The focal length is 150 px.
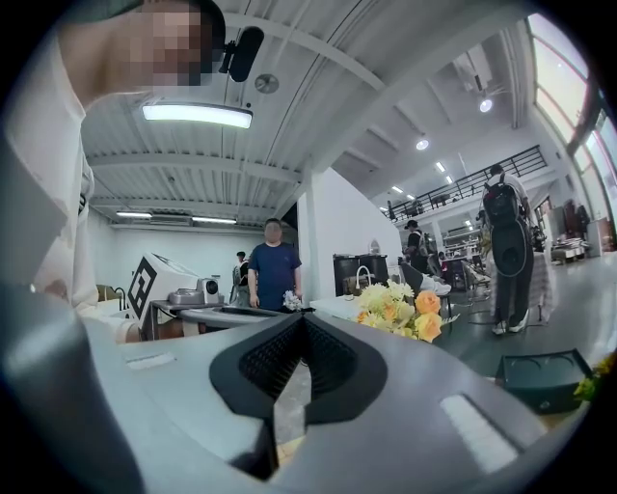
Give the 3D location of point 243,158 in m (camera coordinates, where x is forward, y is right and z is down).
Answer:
(2.077, -1.032, -1.361)

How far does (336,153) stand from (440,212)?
5.444 metres

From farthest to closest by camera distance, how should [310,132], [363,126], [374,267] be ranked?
[374,267] → [310,132] → [363,126]

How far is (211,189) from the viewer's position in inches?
109.33

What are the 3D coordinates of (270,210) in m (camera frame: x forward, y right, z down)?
(4.034, -1.035, -0.893)

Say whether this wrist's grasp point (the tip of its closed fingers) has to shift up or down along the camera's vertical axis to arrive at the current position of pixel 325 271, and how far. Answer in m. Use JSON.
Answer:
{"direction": "down", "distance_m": 0.322}

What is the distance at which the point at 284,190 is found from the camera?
318.7 cm

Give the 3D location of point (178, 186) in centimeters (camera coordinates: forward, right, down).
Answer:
(242.7, -276.2, -119.7)

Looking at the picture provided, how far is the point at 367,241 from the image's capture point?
346.5 centimetres

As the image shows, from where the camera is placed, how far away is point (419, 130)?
13.447 ft

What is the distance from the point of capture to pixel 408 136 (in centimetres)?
458.9

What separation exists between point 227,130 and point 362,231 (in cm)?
331.1

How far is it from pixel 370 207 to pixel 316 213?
2718mm

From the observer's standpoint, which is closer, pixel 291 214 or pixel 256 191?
pixel 256 191

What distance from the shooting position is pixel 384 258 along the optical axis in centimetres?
273.0

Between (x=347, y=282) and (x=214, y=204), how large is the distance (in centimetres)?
362.0

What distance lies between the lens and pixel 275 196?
3423 millimetres

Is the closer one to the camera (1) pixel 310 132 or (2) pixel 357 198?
(1) pixel 310 132

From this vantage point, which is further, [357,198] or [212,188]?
[357,198]

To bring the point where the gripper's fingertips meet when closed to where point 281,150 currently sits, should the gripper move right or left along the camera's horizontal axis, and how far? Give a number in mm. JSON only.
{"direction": "left", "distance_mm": 374}

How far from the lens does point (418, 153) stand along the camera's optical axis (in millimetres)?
4883

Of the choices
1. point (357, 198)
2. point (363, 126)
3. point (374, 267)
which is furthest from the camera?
point (357, 198)

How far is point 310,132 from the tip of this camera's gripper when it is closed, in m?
2.220

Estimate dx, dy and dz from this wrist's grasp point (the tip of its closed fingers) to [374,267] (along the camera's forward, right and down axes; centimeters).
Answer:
(244.8, 127.7, 42.8)

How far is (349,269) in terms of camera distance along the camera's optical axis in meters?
2.284

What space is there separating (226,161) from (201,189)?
126.6 centimetres

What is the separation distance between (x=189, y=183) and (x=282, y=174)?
2023mm
